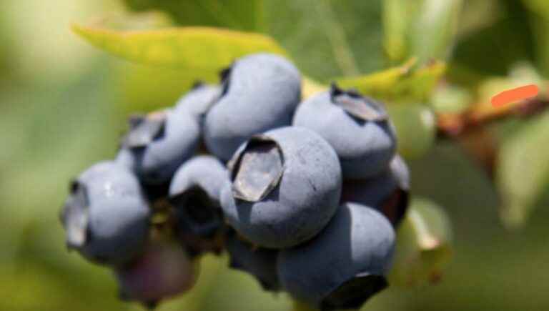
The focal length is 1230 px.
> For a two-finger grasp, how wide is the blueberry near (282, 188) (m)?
I'd say 0.015 meters.
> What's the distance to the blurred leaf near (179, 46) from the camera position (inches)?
7.0 inches, roughly.
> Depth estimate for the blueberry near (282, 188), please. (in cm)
That's 14.6 centimeters.
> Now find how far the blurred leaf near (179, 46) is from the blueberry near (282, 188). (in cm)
It comes to 3.9 centimeters.
